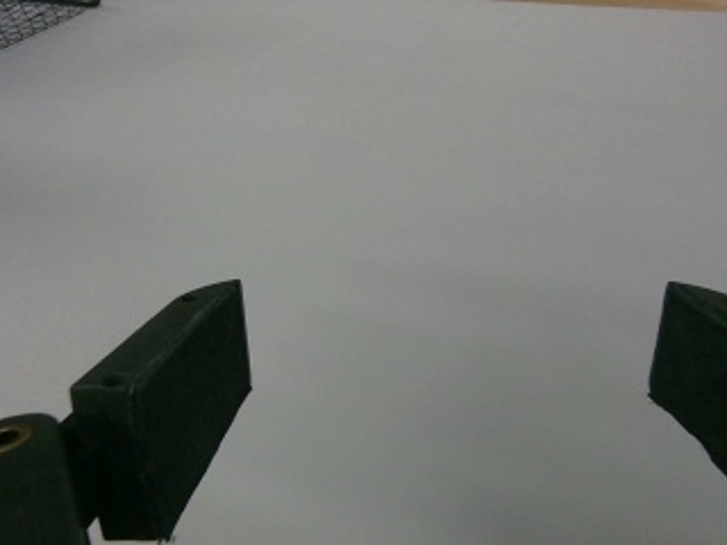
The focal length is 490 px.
Say the depth of the point at (423, 330). Measure in cm.

about 18.1 cm

Quick one: the point at (516, 300) nearer the lens than the point at (312, 453)?

no

Compared with the point at (328, 480), is the point at (425, 128) closer to the camera?

no

What is the true 3D distance from the point at (312, 453) to the point at (42, 271) in cm?

about 15.5 cm

What is the true 3D distance from the point at (328, 480) to the point at (425, 128) in cm?

about 19.6 cm

Depth reading at the point at (37, 207) in cm?

about 26.1 cm

What's the depth to the point at (42, 271) in cm?

about 22.7 cm

